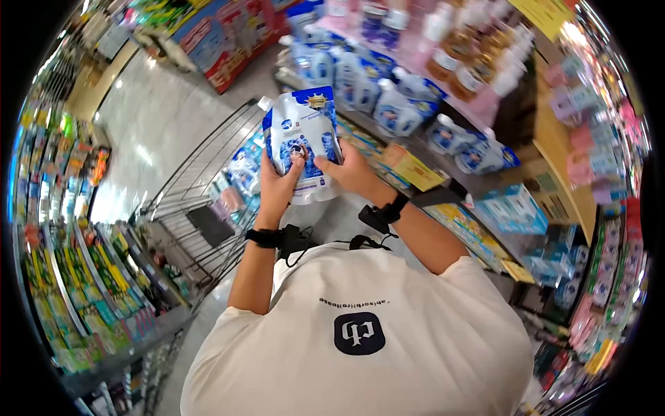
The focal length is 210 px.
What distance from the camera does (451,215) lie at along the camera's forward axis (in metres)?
0.843

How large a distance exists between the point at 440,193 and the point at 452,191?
6.8 cm

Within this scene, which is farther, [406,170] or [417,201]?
[417,201]

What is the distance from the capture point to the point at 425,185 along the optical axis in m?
0.704

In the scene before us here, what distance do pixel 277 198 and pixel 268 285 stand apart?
18.3cm

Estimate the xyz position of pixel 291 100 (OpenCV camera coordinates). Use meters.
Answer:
(-0.082, -0.210, 0.379)

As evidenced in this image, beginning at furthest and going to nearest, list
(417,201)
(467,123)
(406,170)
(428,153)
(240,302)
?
(417,201)
(406,170)
(428,153)
(467,123)
(240,302)

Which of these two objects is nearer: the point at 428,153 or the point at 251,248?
the point at 251,248

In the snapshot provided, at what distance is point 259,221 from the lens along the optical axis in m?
0.396

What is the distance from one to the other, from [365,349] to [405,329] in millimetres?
55

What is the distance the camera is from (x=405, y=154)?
64.4 centimetres

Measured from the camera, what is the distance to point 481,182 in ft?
1.981

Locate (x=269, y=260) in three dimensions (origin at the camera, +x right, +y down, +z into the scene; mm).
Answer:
(-127, 110, 406)

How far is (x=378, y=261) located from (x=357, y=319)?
0.501 ft

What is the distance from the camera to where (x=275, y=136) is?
1.258 ft

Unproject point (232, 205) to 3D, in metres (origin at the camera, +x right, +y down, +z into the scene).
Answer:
(-0.480, -0.005, 0.944)

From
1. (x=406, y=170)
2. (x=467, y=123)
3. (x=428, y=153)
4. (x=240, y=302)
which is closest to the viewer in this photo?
(x=240, y=302)

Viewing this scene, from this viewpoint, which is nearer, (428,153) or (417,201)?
(428,153)

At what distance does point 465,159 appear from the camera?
58.9 cm

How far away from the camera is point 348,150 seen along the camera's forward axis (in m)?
0.394

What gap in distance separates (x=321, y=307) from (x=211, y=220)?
2.820 ft

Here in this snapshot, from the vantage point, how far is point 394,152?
67.7 centimetres

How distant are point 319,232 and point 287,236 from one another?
3.377 feet
